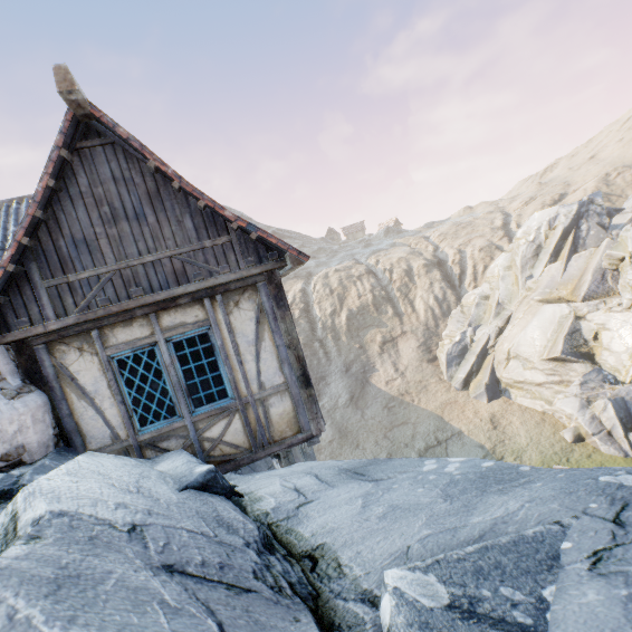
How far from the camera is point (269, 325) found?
6.09 metres

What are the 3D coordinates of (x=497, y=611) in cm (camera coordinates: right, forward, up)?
(110, 213, -180)

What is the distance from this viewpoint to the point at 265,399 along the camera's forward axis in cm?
609

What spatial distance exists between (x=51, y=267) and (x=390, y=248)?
54367 mm

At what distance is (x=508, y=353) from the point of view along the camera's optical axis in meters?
25.0

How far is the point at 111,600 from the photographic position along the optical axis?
2008 mm

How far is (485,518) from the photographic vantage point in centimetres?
295

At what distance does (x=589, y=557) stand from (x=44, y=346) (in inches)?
261

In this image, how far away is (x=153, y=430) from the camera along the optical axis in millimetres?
5617

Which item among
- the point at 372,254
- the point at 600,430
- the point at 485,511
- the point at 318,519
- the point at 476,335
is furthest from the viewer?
the point at 372,254

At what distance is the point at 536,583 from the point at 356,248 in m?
71.0

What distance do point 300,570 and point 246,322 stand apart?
378 centimetres

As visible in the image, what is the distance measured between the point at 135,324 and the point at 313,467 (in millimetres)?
3517

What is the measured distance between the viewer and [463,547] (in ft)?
8.94

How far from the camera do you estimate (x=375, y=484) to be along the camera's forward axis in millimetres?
4246

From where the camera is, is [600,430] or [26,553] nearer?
[26,553]

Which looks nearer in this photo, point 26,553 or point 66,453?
point 26,553

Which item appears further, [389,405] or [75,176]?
[389,405]

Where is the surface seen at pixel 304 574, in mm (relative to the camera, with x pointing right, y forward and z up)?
(-102, 3019, -2240)

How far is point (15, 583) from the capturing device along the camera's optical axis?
189 cm

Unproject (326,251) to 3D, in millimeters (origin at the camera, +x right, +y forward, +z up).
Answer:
(2126, 73057, 12930)

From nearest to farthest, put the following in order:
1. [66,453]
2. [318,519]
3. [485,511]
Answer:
[485,511]
[318,519]
[66,453]

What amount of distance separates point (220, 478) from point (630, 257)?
2595cm
